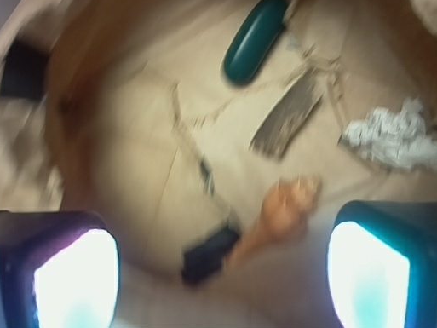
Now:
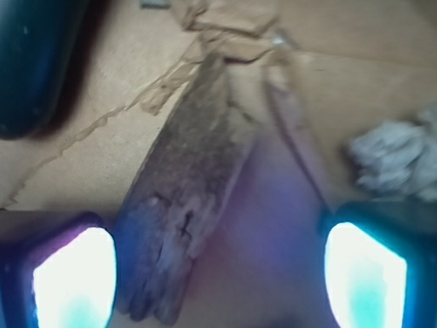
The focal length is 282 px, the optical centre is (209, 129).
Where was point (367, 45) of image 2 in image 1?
[375, 73]
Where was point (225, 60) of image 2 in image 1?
[316, 69]
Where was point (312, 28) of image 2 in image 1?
[353, 63]
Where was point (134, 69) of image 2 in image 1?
[280, 67]
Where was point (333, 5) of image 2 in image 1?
[363, 56]
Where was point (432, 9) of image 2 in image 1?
[408, 63]
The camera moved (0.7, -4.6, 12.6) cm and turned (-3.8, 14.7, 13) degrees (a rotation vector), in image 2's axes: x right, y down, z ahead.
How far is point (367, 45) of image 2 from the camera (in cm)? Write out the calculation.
Same point in image 1: (375, 73)
Lens distortion: too large to triangulate
Estimated depth ≈ 7.2 cm
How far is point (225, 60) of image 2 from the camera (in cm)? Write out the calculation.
Same point in image 1: (316, 69)
Lens distortion: small
With the camera's turn undone = (316, 69) rotated by (3.8, -14.7, -13) degrees = (223, 39)
Parallax in y = 39 - 60 = -21 px
Pixels from centre = 39 - 129 = -90 px
Depth = (focal length × move down - pixels from centre × move ahead) / parallax = (282 × (-4.6) - (-90) × 12.6) / (-21) = (-1297.2 - (-1134)) / (-21) = -163.2 / (-21) = 7.8 cm
